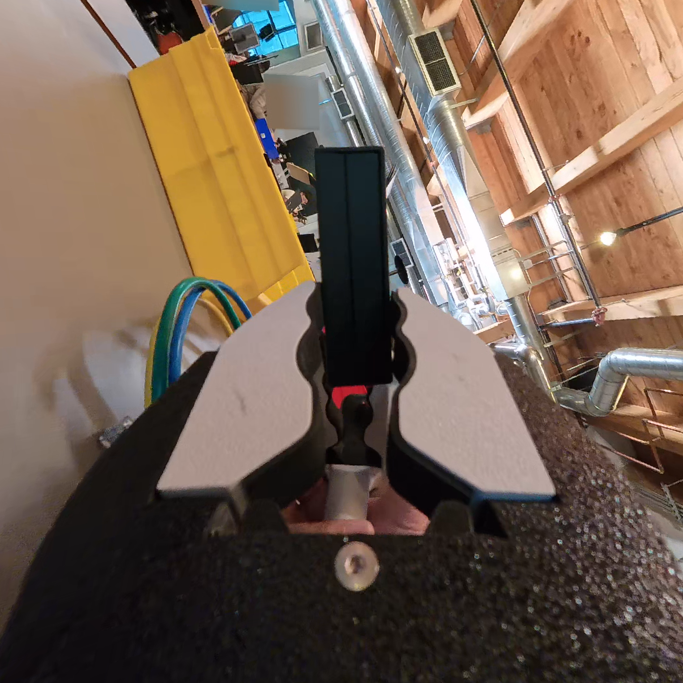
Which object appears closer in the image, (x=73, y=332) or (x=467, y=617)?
(x=467, y=617)

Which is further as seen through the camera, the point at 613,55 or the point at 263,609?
the point at 613,55

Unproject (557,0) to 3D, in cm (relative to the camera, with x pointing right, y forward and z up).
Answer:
(164.5, 249.3, 260.4)

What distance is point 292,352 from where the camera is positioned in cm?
9.3

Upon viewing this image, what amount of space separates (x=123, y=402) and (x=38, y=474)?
0.057 metres

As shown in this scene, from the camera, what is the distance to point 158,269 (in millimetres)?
276

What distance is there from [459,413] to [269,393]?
1.64 inches

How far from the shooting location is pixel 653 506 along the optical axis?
3338 millimetres

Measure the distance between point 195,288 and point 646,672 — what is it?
213 mm

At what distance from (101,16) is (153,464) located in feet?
1.681

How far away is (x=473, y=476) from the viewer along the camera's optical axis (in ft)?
0.213

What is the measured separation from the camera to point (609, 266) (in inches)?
130.76

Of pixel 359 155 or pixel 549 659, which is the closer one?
pixel 549 659

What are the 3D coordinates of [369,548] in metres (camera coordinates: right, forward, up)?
(0.004, 0.053, -0.029)

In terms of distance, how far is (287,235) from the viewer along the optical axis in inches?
13.09

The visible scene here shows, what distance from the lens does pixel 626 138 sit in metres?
2.242

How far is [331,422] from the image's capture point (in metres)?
0.225
